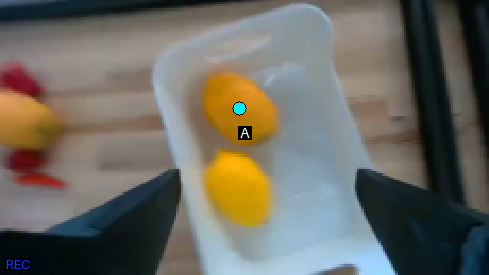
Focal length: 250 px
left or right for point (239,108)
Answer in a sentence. That's left.
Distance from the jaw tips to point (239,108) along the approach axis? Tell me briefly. Close to 11 cm.
